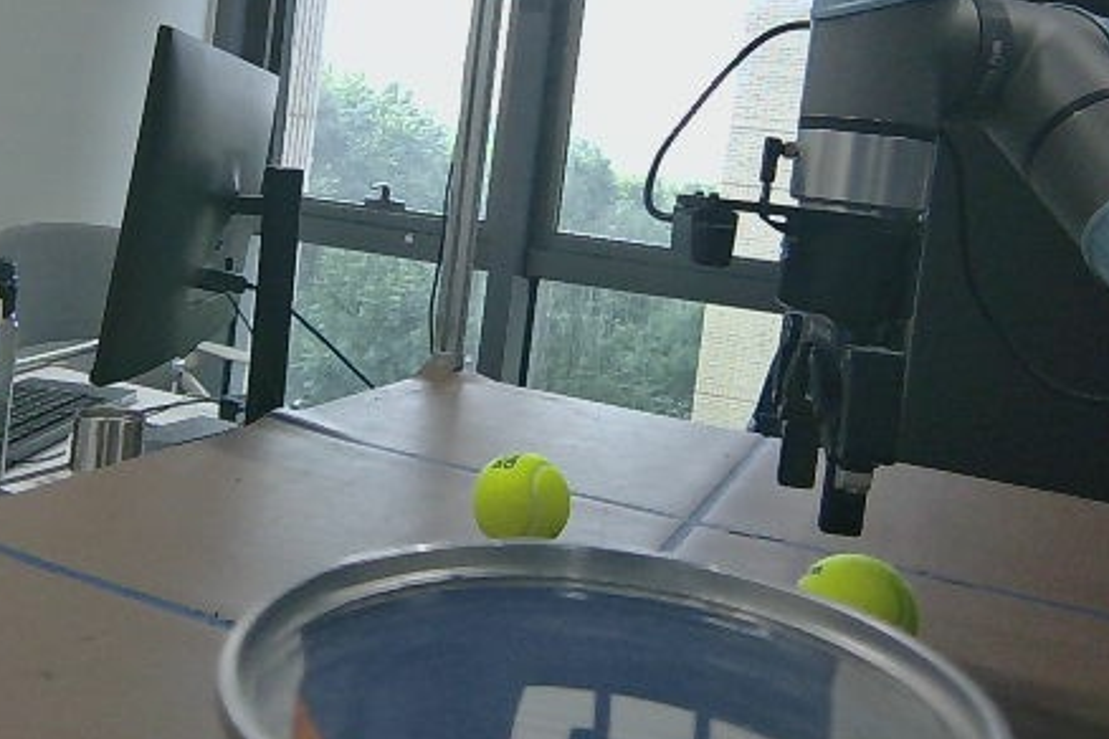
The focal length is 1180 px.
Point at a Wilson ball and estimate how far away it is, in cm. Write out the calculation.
Pixel: (522, 492)
Opposite edges: (474, 496), (568, 496)
Span in the image = 568 - 474 = 94 px
Real span ≈ 6.3 cm
Depth = focal length × real span / span in the image = 1180 × 6.3 / 94 = 79.1 cm
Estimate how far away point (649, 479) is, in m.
1.04
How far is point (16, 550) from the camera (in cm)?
69.1
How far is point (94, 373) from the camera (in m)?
1.00
